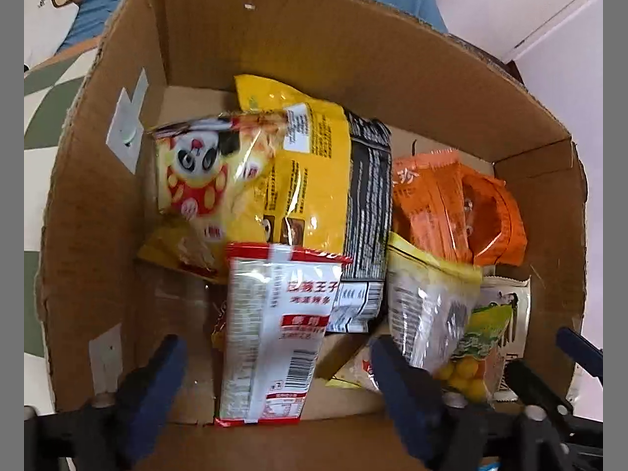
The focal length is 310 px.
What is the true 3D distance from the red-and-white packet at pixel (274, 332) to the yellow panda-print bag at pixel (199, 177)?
approx. 3.5 inches
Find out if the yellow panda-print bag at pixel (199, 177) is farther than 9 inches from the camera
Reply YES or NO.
NO
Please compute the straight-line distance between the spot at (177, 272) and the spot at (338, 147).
approx. 4.7 inches
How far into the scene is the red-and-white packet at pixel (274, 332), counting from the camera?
approx. 6.0 inches
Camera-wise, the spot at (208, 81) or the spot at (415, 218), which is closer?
the spot at (208, 81)
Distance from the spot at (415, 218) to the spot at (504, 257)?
approx. 3.8 inches
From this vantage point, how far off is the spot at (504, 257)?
approx. 8.7 inches
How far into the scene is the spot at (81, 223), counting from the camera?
approx. 3.5 inches
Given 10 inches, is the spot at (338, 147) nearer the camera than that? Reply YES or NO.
YES
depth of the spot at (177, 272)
approx. 6.7 inches
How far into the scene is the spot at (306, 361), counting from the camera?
approx. 6.5 inches
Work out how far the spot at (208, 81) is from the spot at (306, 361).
approx. 7.3 inches
